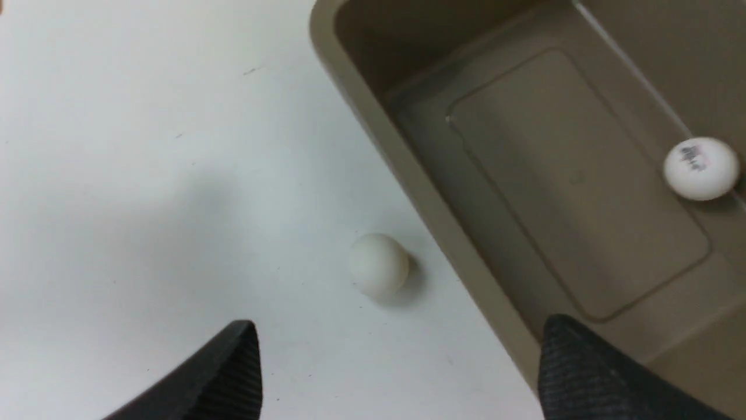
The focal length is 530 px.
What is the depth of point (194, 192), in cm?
36.8
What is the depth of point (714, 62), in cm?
31.4
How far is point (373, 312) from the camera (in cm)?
34.3
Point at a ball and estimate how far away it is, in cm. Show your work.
Pixel: (700, 165)
Endpoints: (701, 137), (701, 200)
Span in pixels = 200 − 137 = 63 px
True span ≈ 3.9 cm
Distance from the camera = focal length × true span ÷ span in pixels = 530 × 3.9 ÷ 63 = 32.8 cm
